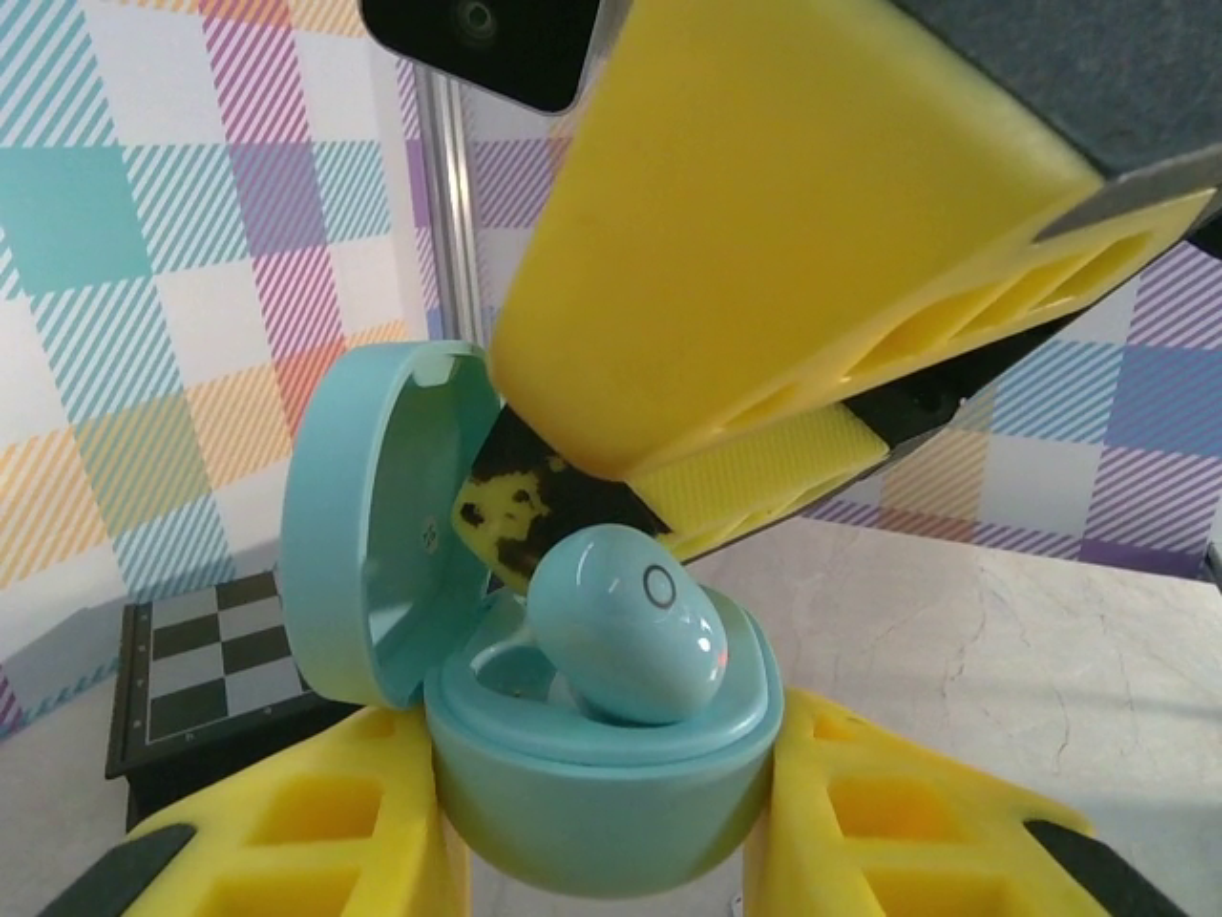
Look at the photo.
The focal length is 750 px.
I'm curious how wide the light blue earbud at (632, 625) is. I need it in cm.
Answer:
Close to 2.1 cm.
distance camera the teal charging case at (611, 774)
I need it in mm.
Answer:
Close to 65 mm.
